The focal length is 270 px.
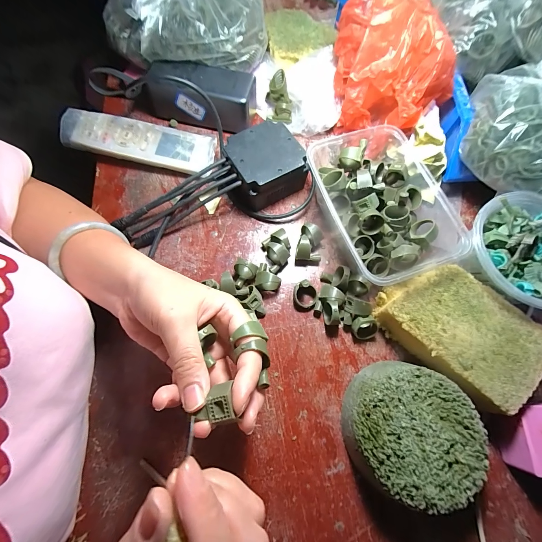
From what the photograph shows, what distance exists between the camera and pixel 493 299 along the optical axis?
0.824 ft

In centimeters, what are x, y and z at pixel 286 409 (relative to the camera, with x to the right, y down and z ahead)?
(1.4, 13.2, 25.4)

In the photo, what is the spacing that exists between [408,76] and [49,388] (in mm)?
422

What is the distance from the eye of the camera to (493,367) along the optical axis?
0.757 feet

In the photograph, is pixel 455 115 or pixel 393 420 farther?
pixel 455 115

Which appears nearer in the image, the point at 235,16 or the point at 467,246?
the point at 467,246

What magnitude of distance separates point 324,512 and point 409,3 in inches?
18.73

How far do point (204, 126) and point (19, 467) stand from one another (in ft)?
1.236

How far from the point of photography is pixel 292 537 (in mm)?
223

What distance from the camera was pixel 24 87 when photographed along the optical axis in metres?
1.485

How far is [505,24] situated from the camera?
274mm

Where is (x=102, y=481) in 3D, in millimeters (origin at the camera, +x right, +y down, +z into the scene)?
(-147, 184, 233)

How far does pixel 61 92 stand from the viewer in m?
1.494

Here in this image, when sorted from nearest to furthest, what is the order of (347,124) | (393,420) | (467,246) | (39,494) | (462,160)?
1. (39,494)
2. (393,420)
3. (467,246)
4. (462,160)
5. (347,124)

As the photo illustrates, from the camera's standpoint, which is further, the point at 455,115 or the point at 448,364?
the point at 455,115

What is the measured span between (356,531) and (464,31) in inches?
19.33

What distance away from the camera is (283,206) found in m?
0.328

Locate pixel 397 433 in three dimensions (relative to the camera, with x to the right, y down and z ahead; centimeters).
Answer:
(10.0, 12.8, 21.1)

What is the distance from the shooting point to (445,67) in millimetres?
271

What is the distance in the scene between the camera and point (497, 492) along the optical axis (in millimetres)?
235

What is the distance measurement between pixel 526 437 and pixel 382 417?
12.7 centimetres

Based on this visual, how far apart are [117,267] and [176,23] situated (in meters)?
0.289

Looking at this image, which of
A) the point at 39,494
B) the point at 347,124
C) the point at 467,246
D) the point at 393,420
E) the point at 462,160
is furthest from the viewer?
the point at 347,124
